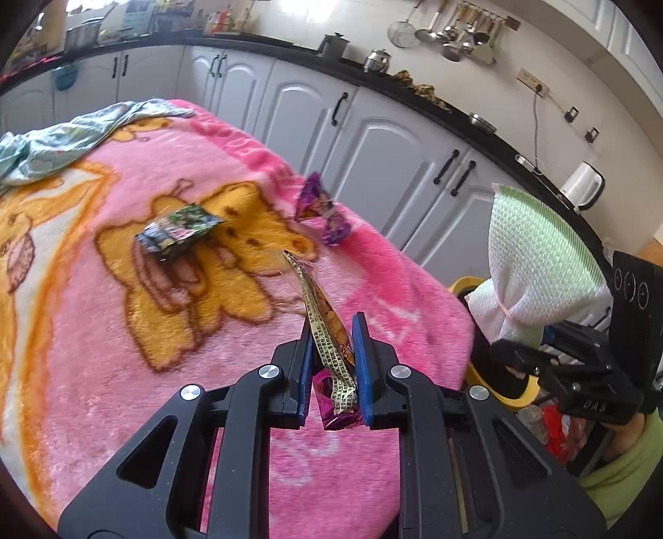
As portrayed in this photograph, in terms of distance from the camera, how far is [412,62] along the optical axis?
0.940 metres

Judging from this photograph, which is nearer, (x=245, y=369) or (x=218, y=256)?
(x=245, y=369)

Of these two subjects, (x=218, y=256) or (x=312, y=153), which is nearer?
(x=218, y=256)

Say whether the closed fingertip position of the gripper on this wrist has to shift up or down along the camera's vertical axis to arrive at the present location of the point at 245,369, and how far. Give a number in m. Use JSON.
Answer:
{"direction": "down", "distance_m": 0.039}

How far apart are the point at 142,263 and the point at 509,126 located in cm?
136.4

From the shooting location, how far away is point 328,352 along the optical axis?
0.100m

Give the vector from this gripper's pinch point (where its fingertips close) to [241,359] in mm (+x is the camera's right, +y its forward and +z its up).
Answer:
(-64, 34, -33)

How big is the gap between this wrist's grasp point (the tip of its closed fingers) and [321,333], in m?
0.023

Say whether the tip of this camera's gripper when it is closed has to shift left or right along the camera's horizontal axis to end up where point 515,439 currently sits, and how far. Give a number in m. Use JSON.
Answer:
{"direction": "right", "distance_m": 0.051}

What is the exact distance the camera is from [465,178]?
2.073 ft

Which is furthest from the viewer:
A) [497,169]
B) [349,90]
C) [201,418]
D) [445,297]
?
[349,90]

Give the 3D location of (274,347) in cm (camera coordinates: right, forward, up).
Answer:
(-4.3, 18.0, -6.2)

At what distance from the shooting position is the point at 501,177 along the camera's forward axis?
1.898 ft

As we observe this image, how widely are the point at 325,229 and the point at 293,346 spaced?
7.62 inches

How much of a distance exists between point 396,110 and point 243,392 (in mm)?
807

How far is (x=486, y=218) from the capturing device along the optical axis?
2.167ft

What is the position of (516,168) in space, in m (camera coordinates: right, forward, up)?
(0.507, 0.526, 0.261)

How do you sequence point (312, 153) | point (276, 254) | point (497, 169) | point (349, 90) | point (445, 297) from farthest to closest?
point (312, 153), point (349, 90), point (497, 169), point (445, 297), point (276, 254)

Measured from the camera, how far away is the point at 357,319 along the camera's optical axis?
0.381 ft

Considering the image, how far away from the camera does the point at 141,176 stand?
0.244 meters

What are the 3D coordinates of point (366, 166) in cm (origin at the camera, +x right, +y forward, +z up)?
(11.7, 80.6, 32.3)

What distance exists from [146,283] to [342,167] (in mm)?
797

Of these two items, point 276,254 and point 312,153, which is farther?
point 312,153

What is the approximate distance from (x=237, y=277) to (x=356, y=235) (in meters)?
0.156

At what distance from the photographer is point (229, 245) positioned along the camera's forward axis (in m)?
0.228

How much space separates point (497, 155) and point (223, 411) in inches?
30.13

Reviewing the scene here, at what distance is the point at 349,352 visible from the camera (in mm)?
106
